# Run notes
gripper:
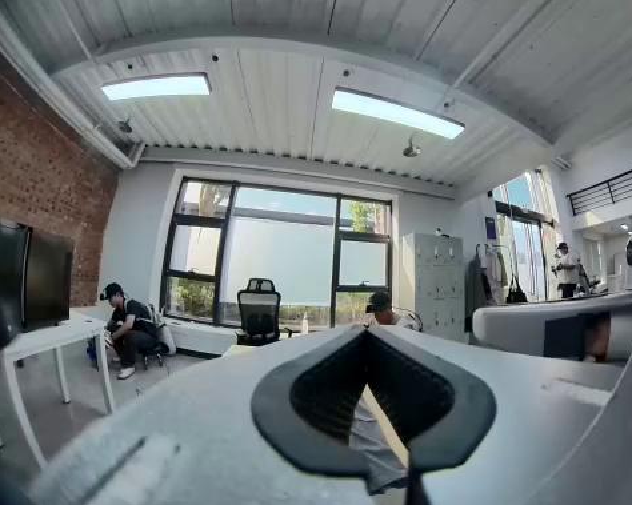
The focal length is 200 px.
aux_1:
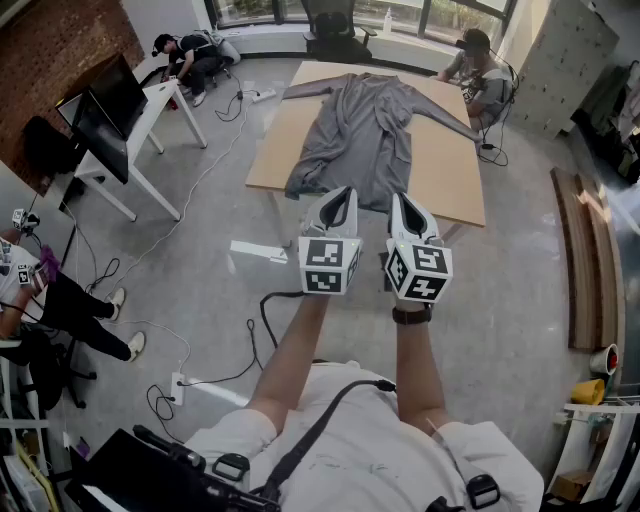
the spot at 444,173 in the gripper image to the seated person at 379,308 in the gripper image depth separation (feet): 3.1
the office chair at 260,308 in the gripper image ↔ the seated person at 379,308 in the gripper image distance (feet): 4.5
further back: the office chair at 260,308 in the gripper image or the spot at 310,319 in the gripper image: spot at 310,319 in the gripper image
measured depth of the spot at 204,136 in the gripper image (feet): 7.6
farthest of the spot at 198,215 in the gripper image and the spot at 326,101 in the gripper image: spot at 198,215 in the gripper image
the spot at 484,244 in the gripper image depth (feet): 8.6
